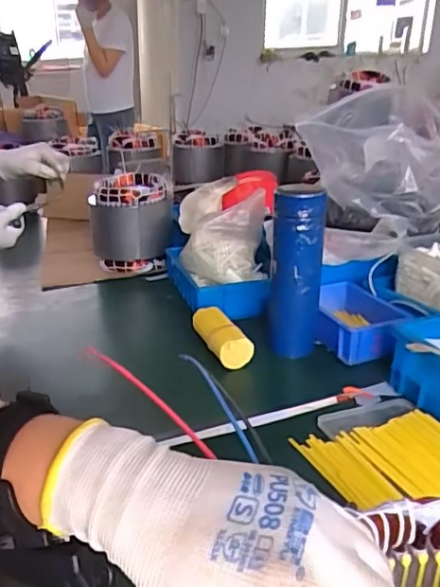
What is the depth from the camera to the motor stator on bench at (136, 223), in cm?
109.0
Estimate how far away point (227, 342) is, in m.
0.736
